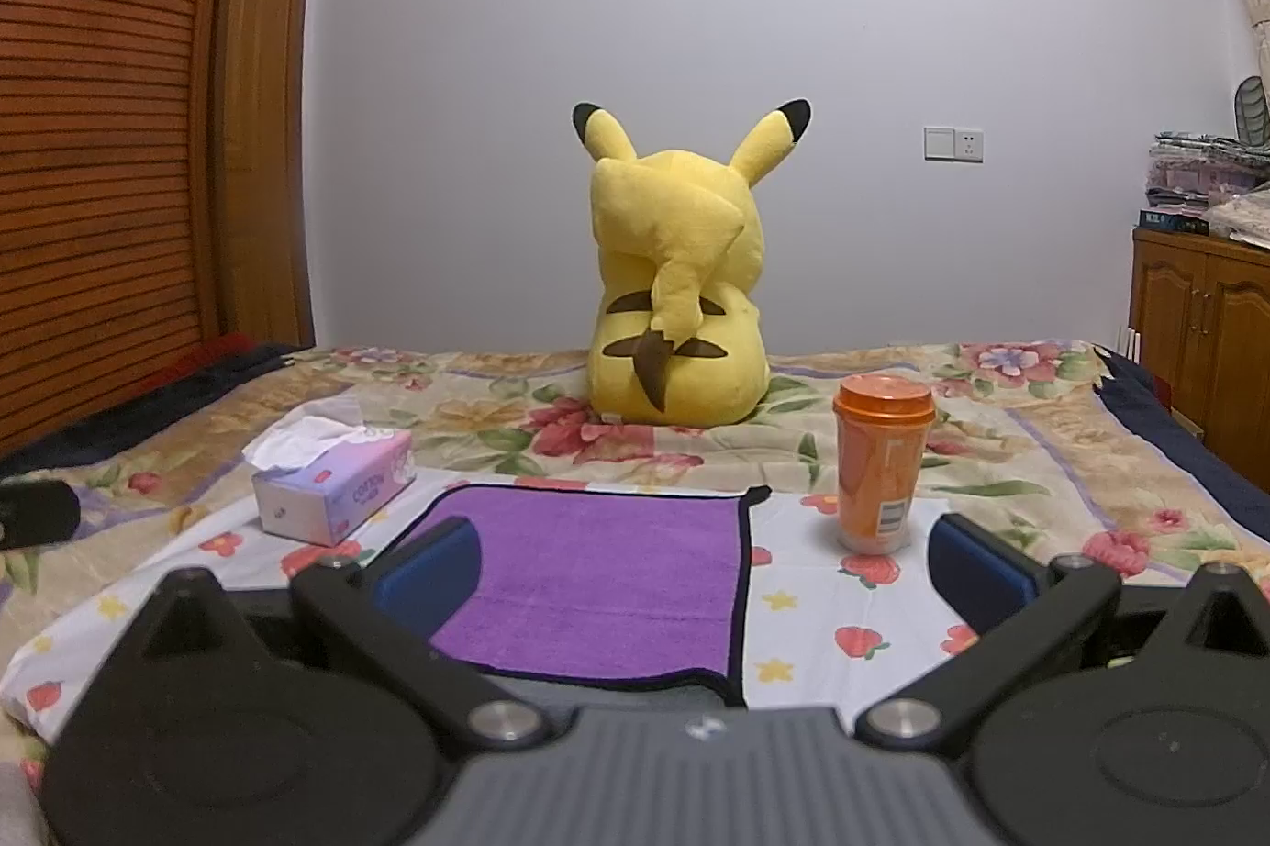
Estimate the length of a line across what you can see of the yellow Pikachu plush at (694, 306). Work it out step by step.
Real span ≈ 35.3 cm
Edge pixels: (692, 152), (696, 426)
Span in pixels = √((696 - 692)² + (426 - 152)²) = 274 px
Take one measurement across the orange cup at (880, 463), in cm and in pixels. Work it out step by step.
Real span ≈ 6.4 cm
Edge pixels: (838, 463), (920, 463)
Span in pixels = 920 - 838 = 82 px
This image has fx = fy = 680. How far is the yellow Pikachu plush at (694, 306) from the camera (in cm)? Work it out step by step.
Depth = focal length × real span / span in pixels = 680 × 35.3 / 274 = 87.6 cm
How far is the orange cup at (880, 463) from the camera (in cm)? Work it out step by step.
Depth = focal length × real span / span in pixels = 680 × 6.4 / 82 = 53.1 cm
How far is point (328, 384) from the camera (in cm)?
93.1
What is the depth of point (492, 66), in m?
1.72
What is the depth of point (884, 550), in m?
0.52
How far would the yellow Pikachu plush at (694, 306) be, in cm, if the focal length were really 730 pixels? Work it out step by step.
Depth = focal length × real span / span in pixels = 730 × 35.3 / 274 = 94.0 cm
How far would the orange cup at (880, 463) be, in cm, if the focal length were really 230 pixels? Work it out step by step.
Depth = focal length × real span / span in pixels = 230 × 6.4 / 82 = 18.0 cm
